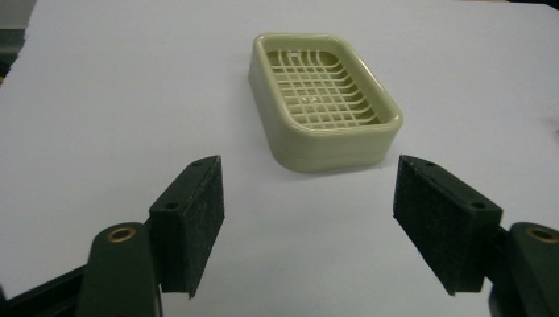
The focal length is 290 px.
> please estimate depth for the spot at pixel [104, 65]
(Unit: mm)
229 mm.
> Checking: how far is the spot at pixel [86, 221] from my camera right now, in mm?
It's about 146 mm away.
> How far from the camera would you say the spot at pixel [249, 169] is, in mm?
183 mm, roughly.
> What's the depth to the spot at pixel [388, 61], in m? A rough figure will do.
Around 0.30 m.
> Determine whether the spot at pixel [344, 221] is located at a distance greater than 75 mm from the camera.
Yes
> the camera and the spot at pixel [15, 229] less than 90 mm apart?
No
